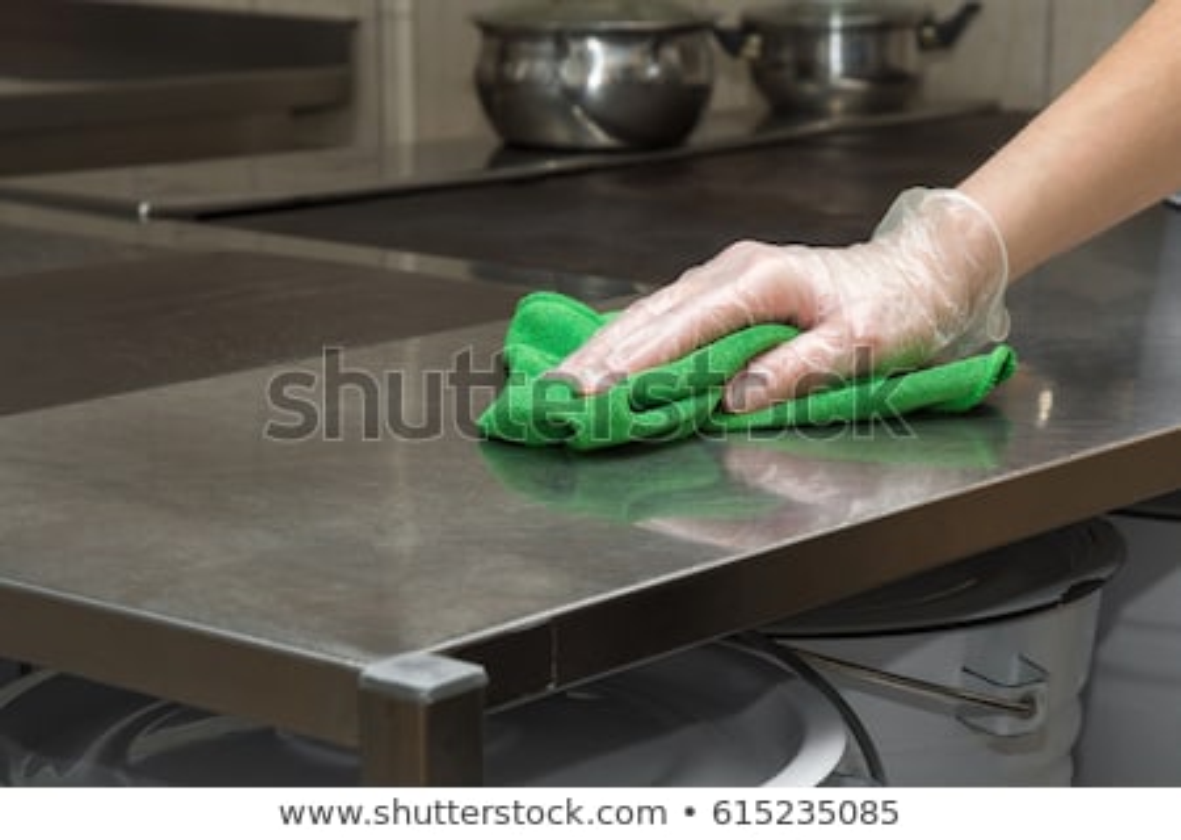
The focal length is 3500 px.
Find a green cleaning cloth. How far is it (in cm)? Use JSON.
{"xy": [694, 387], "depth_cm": 152.9}
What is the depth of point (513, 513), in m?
1.414
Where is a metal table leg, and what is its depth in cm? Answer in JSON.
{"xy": [421, 720], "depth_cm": 122.3}
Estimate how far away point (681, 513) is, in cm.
141.5
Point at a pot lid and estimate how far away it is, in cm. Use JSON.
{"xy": [977, 586], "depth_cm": 168.1}
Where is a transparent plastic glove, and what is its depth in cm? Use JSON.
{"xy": [828, 300], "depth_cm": 159.0}
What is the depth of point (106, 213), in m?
2.229
